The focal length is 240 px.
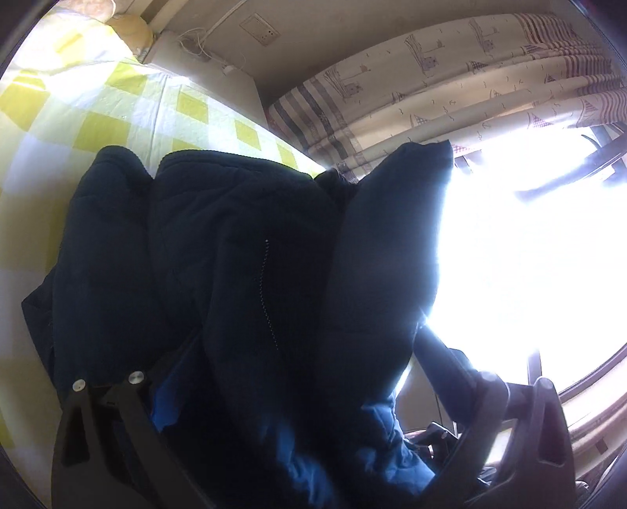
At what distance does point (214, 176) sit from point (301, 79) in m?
1.19

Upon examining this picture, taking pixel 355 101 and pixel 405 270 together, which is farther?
pixel 355 101

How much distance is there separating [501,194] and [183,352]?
118.5 centimetres

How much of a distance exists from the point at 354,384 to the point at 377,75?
1.04 meters

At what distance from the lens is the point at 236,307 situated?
0.10 metres

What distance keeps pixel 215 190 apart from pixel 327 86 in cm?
91.8

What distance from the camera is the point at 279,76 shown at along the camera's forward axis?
36.30 inches

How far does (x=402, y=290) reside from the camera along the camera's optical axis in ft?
0.33

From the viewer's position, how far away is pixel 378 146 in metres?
0.67

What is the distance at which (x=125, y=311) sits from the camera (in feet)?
0.29

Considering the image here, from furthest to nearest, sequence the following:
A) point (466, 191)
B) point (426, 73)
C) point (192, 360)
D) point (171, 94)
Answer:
point (466, 191) > point (426, 73) > point (171, 94) > point (192, 360)

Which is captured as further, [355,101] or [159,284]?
[355,101]

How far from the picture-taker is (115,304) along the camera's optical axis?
0.09 metres

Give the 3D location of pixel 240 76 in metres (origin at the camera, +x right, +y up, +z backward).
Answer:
(-0.298, 0.755, -0.768)

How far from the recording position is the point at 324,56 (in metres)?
0.86

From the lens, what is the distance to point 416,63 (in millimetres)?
676

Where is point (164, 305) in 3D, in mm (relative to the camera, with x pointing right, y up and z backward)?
(-76, -25, -106)

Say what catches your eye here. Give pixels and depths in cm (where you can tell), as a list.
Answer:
- wall socket [260, 29]
- patterned curtain [431, 90]: 63.2 cm
- glaring window [529, 254]
- dark blue puffer jacket [243, 273]: 11.2 cm
- yellow-and-white checked bed sheet [98, 118]
